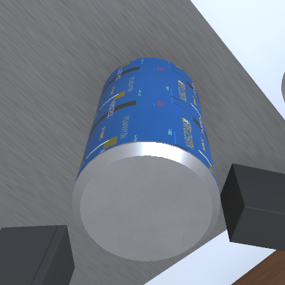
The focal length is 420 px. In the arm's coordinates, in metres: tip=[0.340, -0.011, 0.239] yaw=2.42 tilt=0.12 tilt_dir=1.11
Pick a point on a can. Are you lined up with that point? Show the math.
Can: pixel (147, 166)
Spot straight below the gripper: (167, 25)
Error right in the picture ≈ -0.012 m
Error up in the picture ≈ -0.027 m
Picture right, in the arm's axes = (cos(yaw), sin(yaw)) = (cos(2.42), sin(2.42)) = (-0.751, 0.661)
Picture up, in the arm's axes = (-sin(yaw), cos(yaw)) = (-0.661, -0.751)
Move = error right × picture right + error up × picture up = -0.012 × (-0.751, 0.661) + (-0.027) × (-0.661, -0.751) = (0.027, 0.012) m
Target = tip + move = (0.340, -0.011) + (0.027, 0.012) = (0.367, 0.001) m
Length of the move = √(0.027² + 0.012²) = 0.030 m
Lined up (within 0.02 m)? 0.030 ≥ 0.02, so no
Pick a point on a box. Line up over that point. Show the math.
Box: pixel (269, 207)
Spot straight below the gripper: (167, 25)
Error right in the picture ≈ 0.060 m
Error up in the picture ≈ -0.107 m
Picture right, in the arm's axes = (cos(yaw), sin(yaw)) = (cos(2.42), sin(2.42)) = (-0.751, 0.661)
Picture up, in the arm's axes = (-sin(yaw), cos(yaw)) = (-0.661, -0.751)
Move = error right × picture right + error up × picture up = 0.060 × (-0.751, 0.661) + (-0.107) × (-0.661, -0.751) = (0.026, 0.120) m
Target = tip + move = (0.340, -0.011) + (0.026, 0.120) = (0.366, 0.109) m
Length of the move = √(0.026² + 0.120²) = 0.123 m
Lined up to begin with (within 0.02 m)? 0.123 ≥ 0.02, so no
